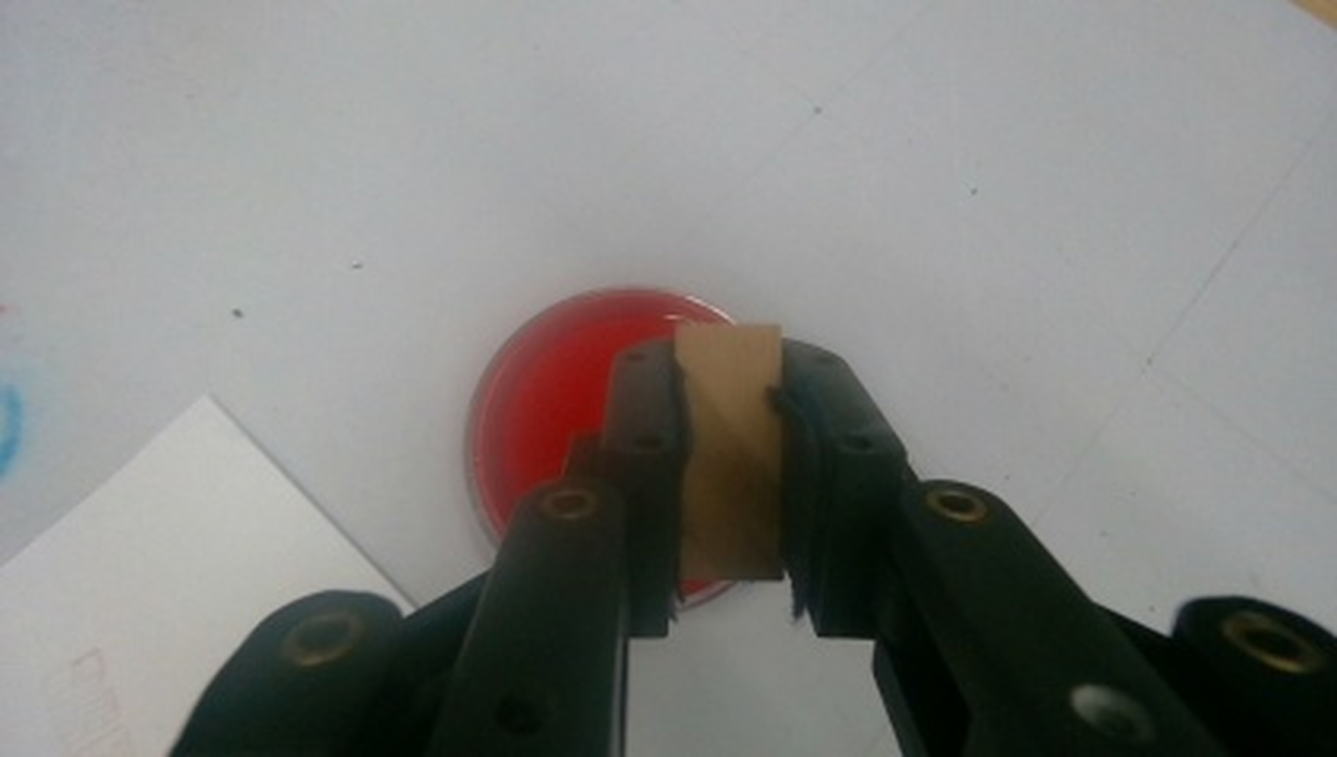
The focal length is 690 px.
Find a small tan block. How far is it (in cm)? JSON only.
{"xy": [729, 458], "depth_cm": 9.4}
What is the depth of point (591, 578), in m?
0.062
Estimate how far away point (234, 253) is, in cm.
18.7
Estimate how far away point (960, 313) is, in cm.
19.3
